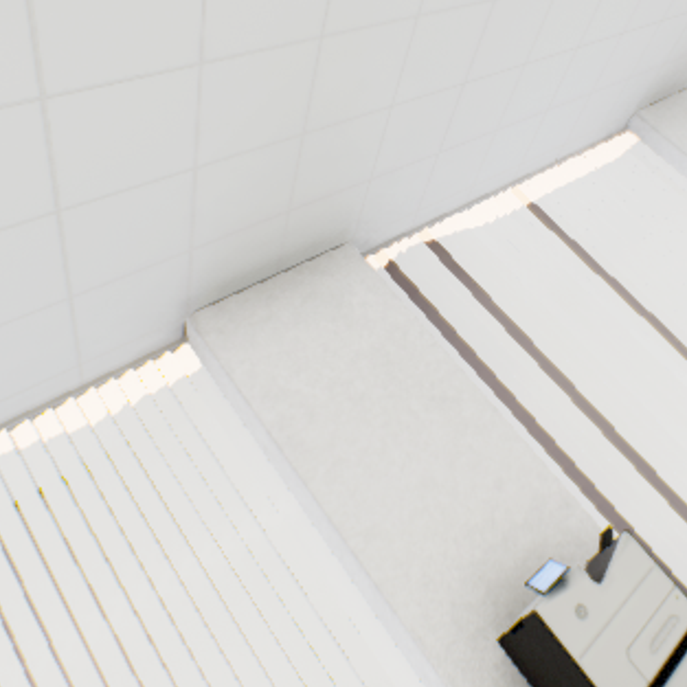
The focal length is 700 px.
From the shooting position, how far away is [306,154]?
10.2 feet

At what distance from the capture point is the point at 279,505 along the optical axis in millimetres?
3678

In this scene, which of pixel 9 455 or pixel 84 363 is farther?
pixel 9 455

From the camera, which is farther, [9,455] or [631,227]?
[631,227]

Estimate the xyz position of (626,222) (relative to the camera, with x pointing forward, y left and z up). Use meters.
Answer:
(5.96, -2.55, 1.08)

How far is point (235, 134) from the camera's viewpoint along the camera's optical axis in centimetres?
275

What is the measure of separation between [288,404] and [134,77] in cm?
168

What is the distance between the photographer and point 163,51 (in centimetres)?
223

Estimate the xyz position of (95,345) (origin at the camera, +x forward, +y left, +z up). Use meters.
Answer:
(3.34, 1.05, 0.03)

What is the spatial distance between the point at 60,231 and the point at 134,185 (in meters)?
0.29

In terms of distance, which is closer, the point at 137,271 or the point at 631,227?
the point at 137,271

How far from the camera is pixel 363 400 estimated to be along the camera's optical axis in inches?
138

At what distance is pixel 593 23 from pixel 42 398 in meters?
3.47

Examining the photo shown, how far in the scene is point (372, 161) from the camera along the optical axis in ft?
11.5

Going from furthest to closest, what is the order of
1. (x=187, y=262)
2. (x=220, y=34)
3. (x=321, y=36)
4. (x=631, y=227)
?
1. (x=631, y=227)
2. (x=187, y=262)
3. (x=321, y=36)
4. (x=220, y=34)

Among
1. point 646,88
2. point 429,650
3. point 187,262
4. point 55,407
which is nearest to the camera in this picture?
point 429,650

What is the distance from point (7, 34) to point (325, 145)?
148 centimetres

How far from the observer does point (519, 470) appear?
3446 mm

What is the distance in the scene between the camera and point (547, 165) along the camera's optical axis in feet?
16.4

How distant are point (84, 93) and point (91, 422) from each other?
2039mm

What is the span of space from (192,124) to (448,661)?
226 cm

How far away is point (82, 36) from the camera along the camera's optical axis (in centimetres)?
204

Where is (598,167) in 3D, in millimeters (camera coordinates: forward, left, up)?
(5810, -2256, 1552)
